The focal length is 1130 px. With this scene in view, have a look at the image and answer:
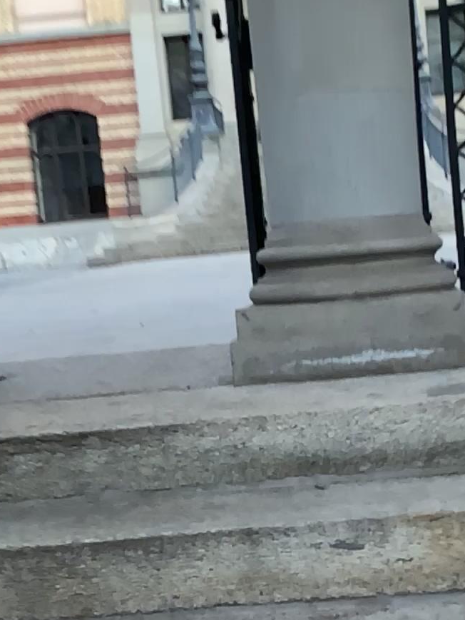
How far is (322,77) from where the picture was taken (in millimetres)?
2618

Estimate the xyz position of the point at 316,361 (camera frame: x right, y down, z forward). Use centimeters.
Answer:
(19, 12, 256)

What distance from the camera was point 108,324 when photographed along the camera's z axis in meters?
4.46

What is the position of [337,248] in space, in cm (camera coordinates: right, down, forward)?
(25, -14, 264)

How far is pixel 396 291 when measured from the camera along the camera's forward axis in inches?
101

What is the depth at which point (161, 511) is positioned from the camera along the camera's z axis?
205 cm

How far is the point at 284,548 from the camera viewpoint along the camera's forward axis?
1.88 meters

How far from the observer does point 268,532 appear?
6.30 ft

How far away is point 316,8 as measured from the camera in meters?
2.61

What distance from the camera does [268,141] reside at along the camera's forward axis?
109 inches

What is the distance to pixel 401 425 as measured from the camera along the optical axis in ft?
6.97
